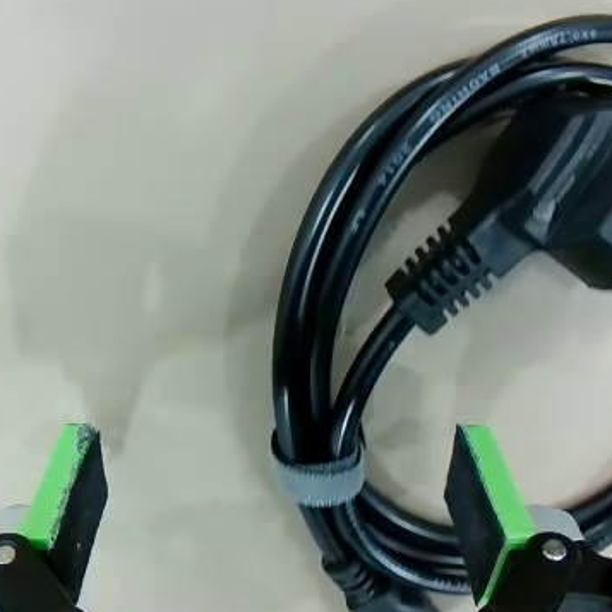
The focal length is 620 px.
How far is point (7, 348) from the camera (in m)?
0.144
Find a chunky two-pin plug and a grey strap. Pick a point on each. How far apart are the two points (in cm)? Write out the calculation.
Chunky two-pin plug: at (576, 216), depth: about 10.6 cm
Grey strap: at (316, 479), depth: about 13.3 cm
Difference across the image: about 7.3 cm
Depth difference = 13.3 - 10.6 = 2.7 cm
Straight-line distance = sqrt(difference across the image^2 + depth difference^2) = sqrt(7.3^2 + 2.7^2) = 7.8 cm
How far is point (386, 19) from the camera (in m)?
0.120
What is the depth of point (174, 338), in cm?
14.4
